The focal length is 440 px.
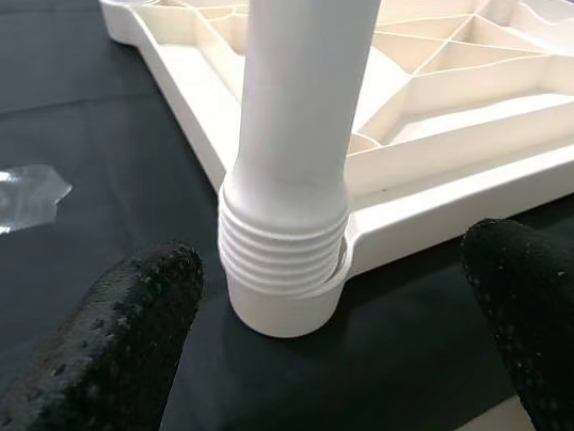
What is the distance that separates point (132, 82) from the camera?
0.323 m

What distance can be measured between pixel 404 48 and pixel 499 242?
0.323m

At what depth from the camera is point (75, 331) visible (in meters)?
0.064

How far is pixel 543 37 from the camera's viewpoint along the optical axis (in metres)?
0.474

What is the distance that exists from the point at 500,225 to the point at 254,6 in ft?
0.271

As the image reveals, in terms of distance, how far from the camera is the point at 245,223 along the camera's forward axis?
0.140 meters

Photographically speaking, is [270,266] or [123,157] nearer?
[270,266]

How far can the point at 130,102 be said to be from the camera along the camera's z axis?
30.1 centimetres

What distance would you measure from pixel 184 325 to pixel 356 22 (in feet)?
0.278

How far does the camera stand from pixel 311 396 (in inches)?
6.27

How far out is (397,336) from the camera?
17.9cm

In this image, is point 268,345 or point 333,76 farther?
point 268,345

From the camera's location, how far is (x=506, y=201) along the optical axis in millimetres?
204

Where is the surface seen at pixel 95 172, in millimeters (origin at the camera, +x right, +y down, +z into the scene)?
(-105, -24, 242)

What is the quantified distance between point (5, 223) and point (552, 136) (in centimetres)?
31.3

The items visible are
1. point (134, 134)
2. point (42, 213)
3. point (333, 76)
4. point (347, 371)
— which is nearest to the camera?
point (333, 76)

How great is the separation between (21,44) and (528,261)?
40.7 cm

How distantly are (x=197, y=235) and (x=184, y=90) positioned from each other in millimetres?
102

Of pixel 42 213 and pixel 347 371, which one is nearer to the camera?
pixel 347 371

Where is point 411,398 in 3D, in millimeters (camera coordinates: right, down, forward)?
(48, 71, 165)

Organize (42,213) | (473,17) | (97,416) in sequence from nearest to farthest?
(97,416) < (42,213) < (473,17)

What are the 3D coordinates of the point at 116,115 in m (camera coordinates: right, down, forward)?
(-0.112, -0.066, 0.288)

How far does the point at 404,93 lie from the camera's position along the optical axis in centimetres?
29.3
